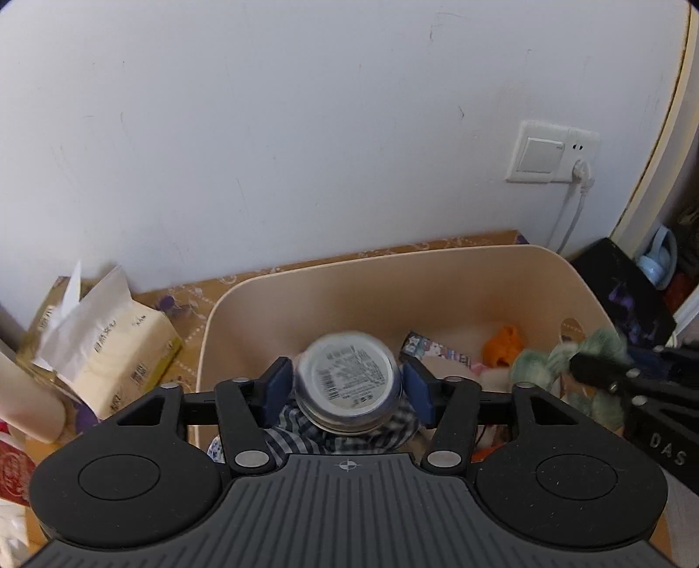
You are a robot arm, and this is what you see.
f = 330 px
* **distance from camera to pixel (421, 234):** 41.7 cm
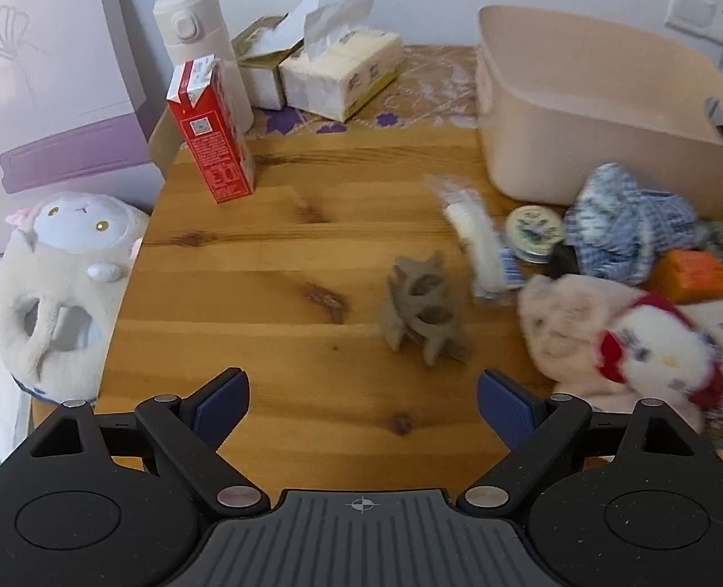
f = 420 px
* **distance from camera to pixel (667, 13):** 39.3 cm
